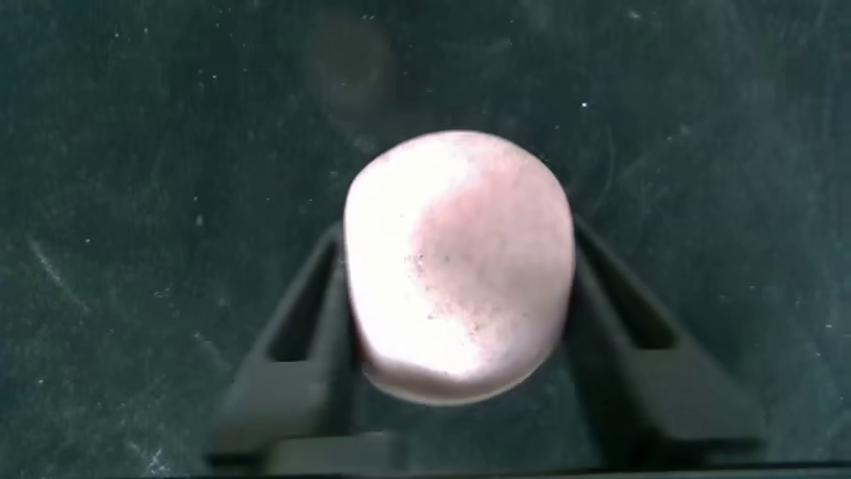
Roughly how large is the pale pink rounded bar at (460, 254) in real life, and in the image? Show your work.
Physical span ~ 5.5 cm
Opposite edges: (449, 132), (474, 400)
Apparent span = sqrt((474 - 449)**2 + (400 - 132)**2) = 269 px
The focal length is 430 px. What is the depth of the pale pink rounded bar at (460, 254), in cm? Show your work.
Depth = focal length * physical span / apparent span = 430 * 5.5 / 269 = 8.8 cm
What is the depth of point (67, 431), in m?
0.12
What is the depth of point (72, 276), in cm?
12.1
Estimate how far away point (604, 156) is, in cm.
16.6
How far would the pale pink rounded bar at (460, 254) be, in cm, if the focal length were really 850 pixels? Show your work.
Depth = focal length * physical span / apparent span = 850 * 5.5 / 269 = 17.4 cm
